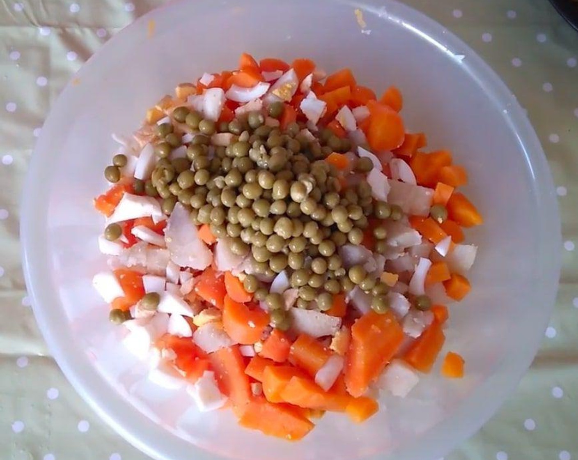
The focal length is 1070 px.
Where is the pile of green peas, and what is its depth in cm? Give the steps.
Pixel: (271, 202)
Edges: (155, 134), (386, 285)
Span in the image = sqrt((386 - 155)**2 + (285 - 134)**2) = 276 px
Physical span ~ 13.1 cm
Distance from the camera = focal length * physical span / span in the image = 1070 * 13.1 / 276 = 50.8 cm
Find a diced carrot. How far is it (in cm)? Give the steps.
Pixel: (370, 349)
Edges: (350, 394), (388, 311)
Span in the image = sqrt((388 - 350)**2 + (394 - 311)**2) = 91 px
Physical span ~ 4.3 cm
Distance from the camera = focal length * physical span / span in the image = 1070 * 4.3 / 91 = 50.6 cm
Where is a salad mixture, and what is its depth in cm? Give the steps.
Pixel: (284, 244)
Edges: (114, 137), (463, 366)
Span in the image = sqrt((463 - 114)**2 + (366 - 137)**2) = 417 px
Physical span ~ 20.1 cm
Distance from the camera = focal length * physical span / span in the image = 1070 * 20.1 / 417 = 51.6 cm
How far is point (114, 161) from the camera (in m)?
0.541
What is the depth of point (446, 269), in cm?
52.6
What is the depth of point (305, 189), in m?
0.486
